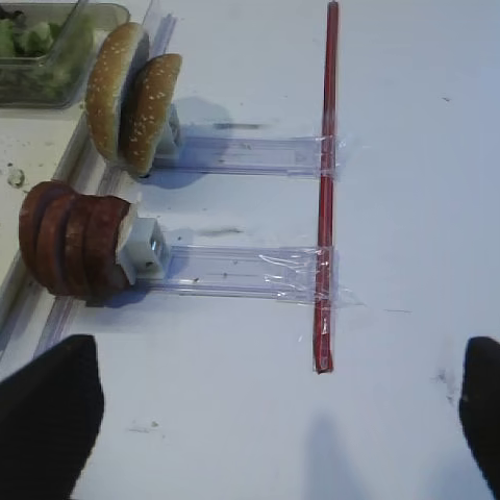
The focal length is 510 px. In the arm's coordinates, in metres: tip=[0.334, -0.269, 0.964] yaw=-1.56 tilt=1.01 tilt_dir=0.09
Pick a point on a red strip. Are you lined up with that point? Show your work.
Red strip: at (326, 197)
Where the gripper would land if lowered straight down: (318, 497)
Error right in the image: about 0.014 m
Error up in the image: about 0.198 m
Image right, in the arm's axes = (cos(yaw), sin(yaw)) = (cos(-1.56), sin(-1.56)) = (0.011, -1.000)
Image up, in the arm's axes = (-sin(yaw), cos(yaw)) = (1.000, 0.011)
Move = error right * image right + error up * image up = 0.014 * (0.011, -1.000) + 0.198 * (1.000, 0.011) = (0.198, -0.012) m
New position = tip + move = (0.334, -0.269) + (0.198, -0.012) = (0.532, -0.281) m
Distance to move = sqrt(0.198^2 + (-0.012)^2) = 0.198 m
Lined up (within 0.02 m)? 0.198 >= 0.02, so no
